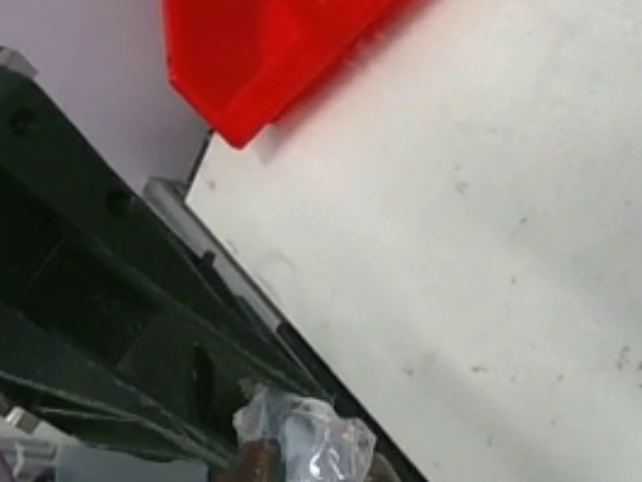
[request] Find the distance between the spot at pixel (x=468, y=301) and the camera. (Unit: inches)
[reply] Roughly 20.0 inches.
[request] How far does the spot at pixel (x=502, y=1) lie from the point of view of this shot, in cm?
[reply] Roughly 54.5 centimeters.
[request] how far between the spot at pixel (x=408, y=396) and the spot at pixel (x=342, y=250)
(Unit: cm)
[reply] Roughly 11.7 centimeters.
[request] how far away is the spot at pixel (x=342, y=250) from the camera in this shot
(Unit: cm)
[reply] Roughly 60.7 centimeters.
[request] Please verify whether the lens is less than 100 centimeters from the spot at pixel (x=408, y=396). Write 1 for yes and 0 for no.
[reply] 1
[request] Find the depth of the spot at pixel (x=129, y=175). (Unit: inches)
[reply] Roughly 32.5 inches.
